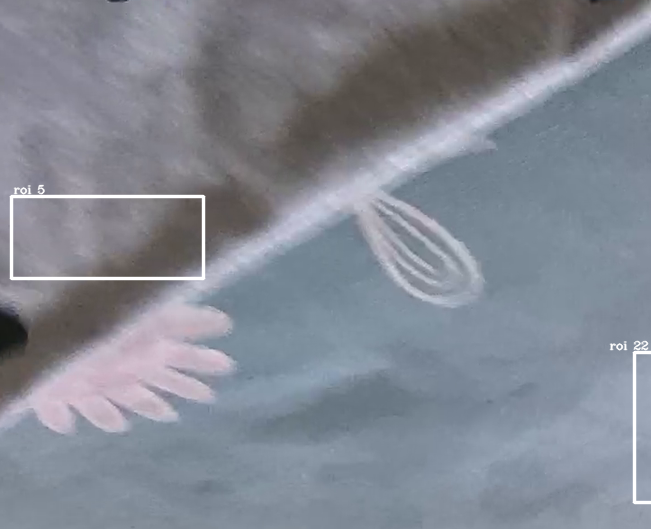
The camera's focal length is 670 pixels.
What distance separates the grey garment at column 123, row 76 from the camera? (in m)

0.185

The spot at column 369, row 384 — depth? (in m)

0.269

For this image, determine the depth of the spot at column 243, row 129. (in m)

0.193

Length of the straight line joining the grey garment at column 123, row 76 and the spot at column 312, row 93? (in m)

0.056

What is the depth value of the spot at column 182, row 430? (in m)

0.295

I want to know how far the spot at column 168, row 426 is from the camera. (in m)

0.294

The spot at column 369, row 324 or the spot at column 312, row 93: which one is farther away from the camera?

spot at column 369, row 324

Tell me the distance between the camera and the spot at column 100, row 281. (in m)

0.231

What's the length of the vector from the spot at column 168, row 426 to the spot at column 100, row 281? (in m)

0.092

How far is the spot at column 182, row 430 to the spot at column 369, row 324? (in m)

0.109

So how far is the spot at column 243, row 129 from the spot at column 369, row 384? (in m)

0.123

